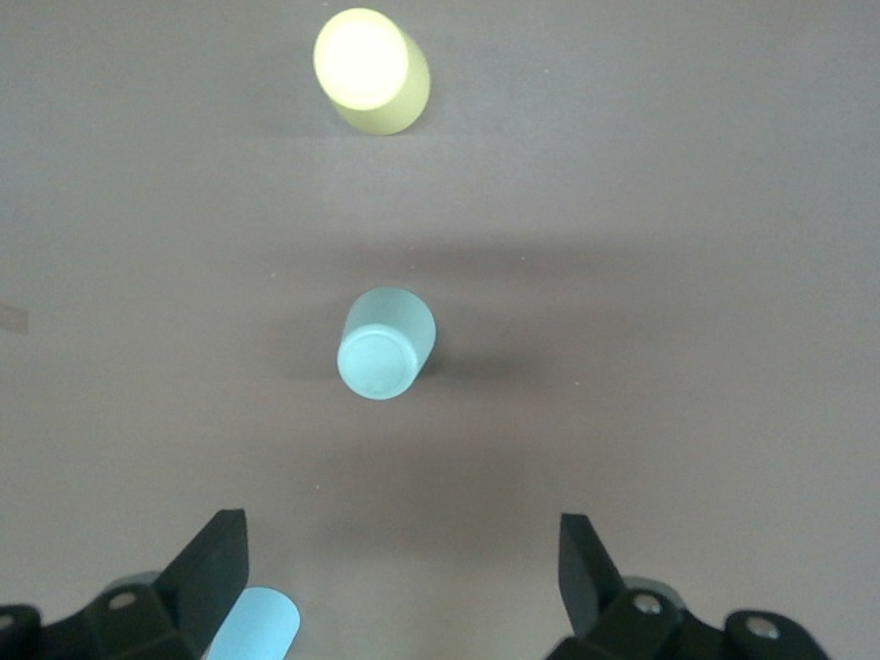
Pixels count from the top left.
**Question:** Does reaching the yellow cup mean moving the hand left or right?
**Answer:** Left

**Question:** Is the yellow cup higher or lower than the gripper's aim point in the wrist camera, and by what distance? Use cm. Say it as you would aloud.
**Answer:** Up: twenty centimetres

